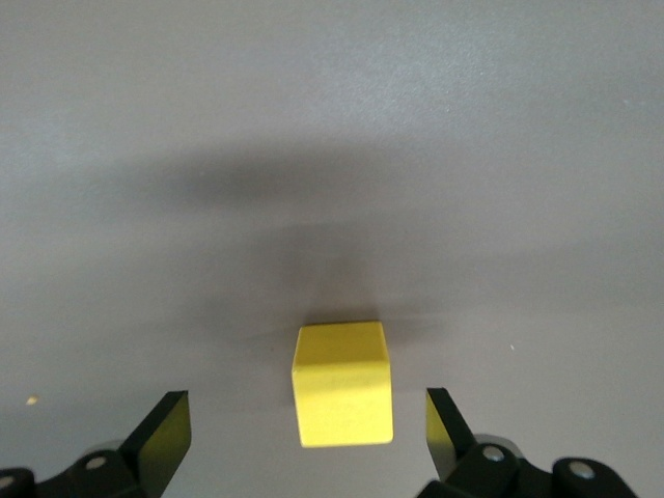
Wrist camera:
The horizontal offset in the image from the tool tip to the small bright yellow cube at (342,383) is 1.5 cm right.
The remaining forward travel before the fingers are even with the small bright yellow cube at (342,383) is 3.5 cm.
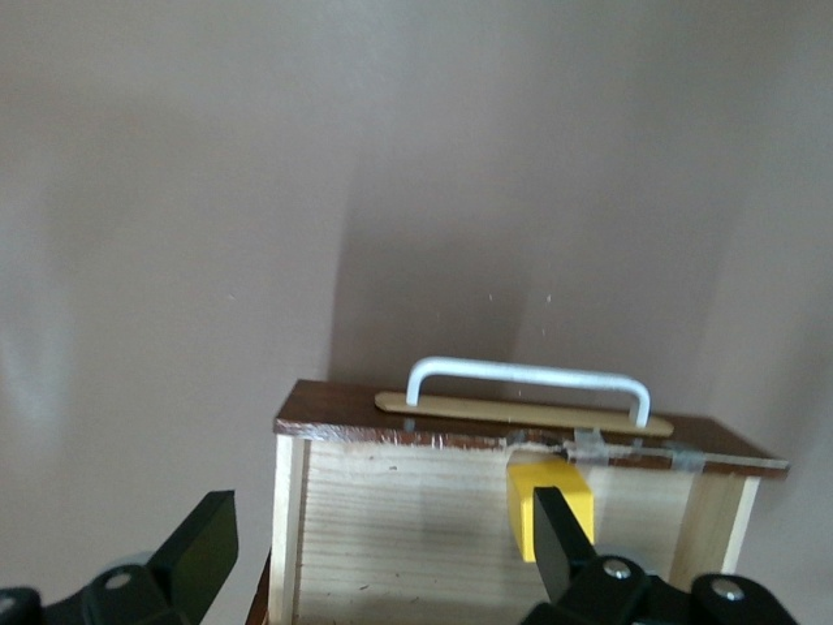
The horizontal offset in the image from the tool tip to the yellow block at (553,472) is 10.9 cm right.
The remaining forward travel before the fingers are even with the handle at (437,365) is 16.8 cm.
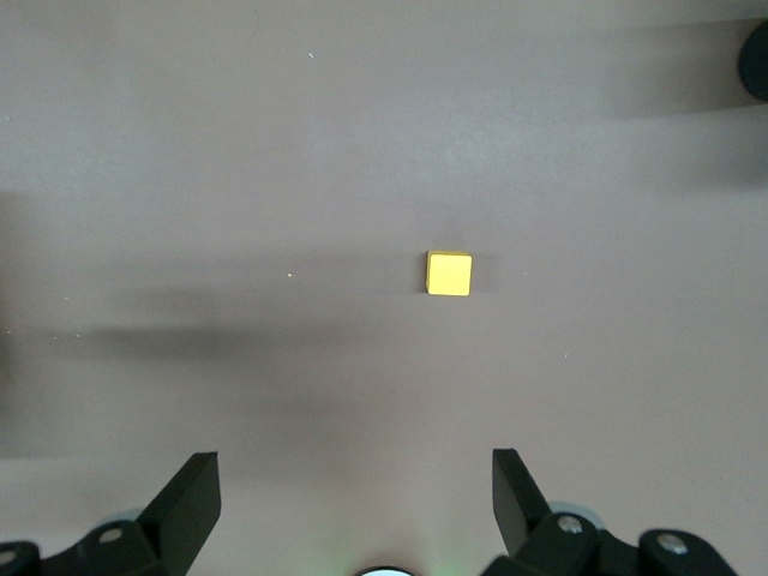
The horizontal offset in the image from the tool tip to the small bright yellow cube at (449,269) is 9.1 cm right.
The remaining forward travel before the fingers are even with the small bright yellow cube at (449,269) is 40.8 cm.
